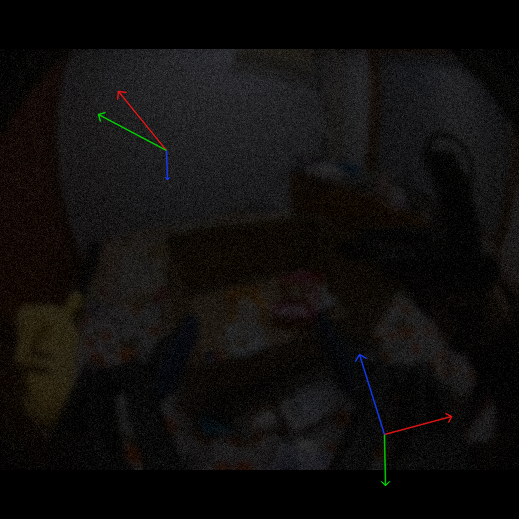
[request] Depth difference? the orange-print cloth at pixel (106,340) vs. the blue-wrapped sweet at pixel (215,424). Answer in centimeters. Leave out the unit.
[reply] 9.1
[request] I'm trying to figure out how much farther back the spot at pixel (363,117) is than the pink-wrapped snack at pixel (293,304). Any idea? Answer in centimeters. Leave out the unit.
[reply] 104.9
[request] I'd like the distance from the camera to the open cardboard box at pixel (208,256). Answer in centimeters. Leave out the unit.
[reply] 34.9
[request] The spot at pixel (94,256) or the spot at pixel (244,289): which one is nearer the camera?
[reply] spot at pixel (244,289)
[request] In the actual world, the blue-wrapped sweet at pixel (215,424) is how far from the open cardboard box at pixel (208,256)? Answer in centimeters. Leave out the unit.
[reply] 26.9
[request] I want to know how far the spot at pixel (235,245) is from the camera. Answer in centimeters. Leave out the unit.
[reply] 36.3
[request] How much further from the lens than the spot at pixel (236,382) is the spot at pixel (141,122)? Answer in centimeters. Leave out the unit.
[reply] 104.8
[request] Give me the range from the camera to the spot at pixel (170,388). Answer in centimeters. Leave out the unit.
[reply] 6.6
